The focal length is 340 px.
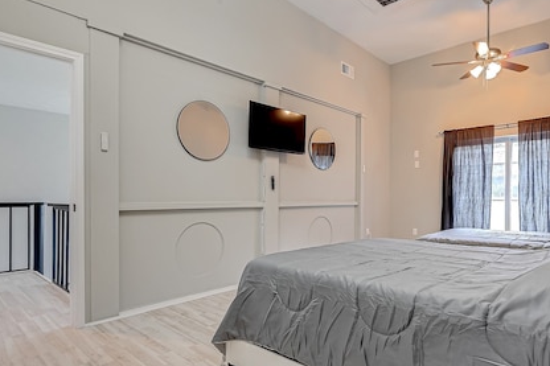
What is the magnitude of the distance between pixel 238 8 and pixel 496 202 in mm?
4425

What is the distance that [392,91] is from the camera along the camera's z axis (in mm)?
6078

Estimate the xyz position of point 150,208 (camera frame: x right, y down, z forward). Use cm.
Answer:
(-108, 22, 315)

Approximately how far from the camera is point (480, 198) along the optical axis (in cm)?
483

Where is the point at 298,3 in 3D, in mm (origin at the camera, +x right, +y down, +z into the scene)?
(322, -2329, 4323)

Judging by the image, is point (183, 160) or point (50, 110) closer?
point (183, 160)

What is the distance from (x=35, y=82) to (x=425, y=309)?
5492 millimetres

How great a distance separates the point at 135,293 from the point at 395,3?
14.2 ft

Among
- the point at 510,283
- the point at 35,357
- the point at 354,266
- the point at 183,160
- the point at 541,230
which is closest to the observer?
the point at 510,283

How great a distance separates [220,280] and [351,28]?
389 cm

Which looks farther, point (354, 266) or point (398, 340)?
point (354, 266)

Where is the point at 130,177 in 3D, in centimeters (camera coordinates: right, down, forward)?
(-122, -5, 308)

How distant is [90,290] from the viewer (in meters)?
2.83

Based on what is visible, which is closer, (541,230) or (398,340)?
(398,340)

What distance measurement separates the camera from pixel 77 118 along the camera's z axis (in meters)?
2.78

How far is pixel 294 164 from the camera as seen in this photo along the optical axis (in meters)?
4.50

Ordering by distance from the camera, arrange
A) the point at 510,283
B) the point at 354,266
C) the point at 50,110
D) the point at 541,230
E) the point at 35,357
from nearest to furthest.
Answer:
the point at 510,283
the point at 354,266
the point at 35,357
the point at 541,230
the point at 50,110

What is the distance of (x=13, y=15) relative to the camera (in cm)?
252

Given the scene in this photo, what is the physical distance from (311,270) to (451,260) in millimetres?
910

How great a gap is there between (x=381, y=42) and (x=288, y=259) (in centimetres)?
453

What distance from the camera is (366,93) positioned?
220 inches

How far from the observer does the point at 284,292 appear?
1.78 m

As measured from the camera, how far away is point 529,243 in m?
3.05
